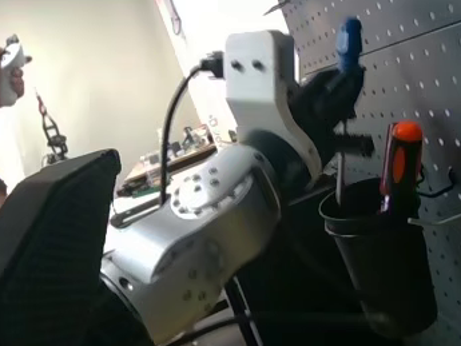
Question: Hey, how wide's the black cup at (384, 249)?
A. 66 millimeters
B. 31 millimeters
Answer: A.

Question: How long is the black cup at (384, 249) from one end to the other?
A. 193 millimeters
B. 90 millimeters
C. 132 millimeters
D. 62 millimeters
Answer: C.

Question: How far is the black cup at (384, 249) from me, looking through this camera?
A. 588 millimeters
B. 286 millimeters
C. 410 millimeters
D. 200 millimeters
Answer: C.

